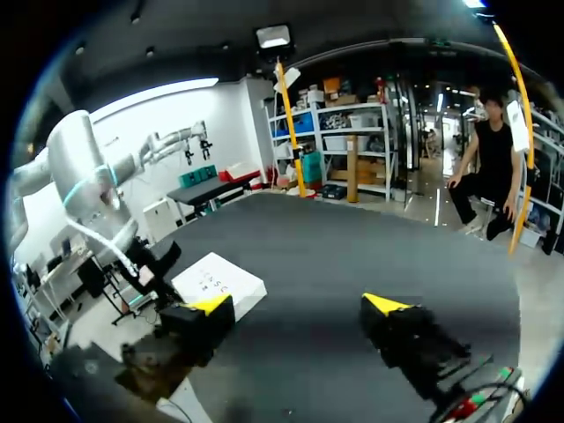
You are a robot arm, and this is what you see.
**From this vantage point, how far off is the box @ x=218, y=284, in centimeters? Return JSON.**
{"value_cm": 35.3}

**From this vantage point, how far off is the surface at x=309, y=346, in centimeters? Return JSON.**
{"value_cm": 24.7}

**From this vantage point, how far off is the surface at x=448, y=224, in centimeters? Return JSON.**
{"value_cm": 168.6}

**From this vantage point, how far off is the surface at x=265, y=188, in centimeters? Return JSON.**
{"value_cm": 395.8}

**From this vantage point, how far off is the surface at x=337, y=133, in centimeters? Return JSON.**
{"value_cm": 264.7}

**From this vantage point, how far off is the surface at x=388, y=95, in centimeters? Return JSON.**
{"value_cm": 180.5}

